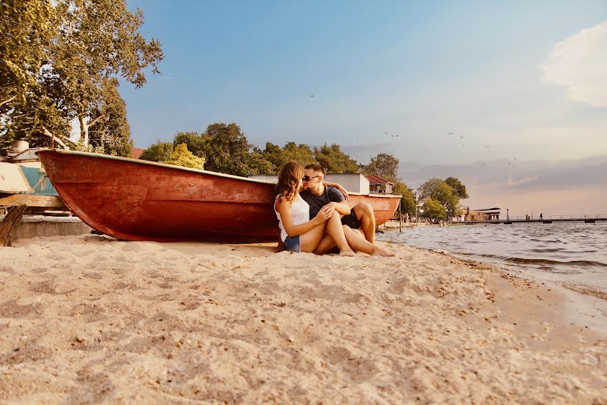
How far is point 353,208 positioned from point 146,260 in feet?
9.23

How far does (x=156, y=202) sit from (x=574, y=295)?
16.2ft

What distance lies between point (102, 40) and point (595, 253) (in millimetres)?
22784

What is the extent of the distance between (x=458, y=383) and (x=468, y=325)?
2.88 ft

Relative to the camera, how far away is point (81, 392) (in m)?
1.22

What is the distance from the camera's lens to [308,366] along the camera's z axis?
1459 mm

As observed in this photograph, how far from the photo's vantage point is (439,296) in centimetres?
271

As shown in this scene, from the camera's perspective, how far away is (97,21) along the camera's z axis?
19.1 metres

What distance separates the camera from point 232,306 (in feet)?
7.13

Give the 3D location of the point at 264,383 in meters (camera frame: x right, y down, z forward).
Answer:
(-0.14, 0.66, 1.32)

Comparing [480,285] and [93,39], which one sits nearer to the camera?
[480,285]

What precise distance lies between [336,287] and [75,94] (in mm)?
20113

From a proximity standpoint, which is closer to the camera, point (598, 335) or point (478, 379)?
point (478, 379)

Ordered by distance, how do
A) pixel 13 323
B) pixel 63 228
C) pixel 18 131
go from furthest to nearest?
1. pixel 18 131
2. pixel 63 228
3. pixel 13 323

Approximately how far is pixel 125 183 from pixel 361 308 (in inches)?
154

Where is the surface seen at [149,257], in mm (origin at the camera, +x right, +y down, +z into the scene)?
(-1641, 585, 3828)

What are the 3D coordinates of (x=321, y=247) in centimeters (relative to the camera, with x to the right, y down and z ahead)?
(23, 57, 458)

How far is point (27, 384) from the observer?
4.11ft

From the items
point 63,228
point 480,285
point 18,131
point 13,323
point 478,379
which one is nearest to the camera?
point 478,379

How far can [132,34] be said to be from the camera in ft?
68.9

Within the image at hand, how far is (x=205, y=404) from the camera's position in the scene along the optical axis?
46.1 inches

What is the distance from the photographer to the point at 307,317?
200 centimetres

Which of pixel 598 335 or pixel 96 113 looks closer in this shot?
pixel 598 335
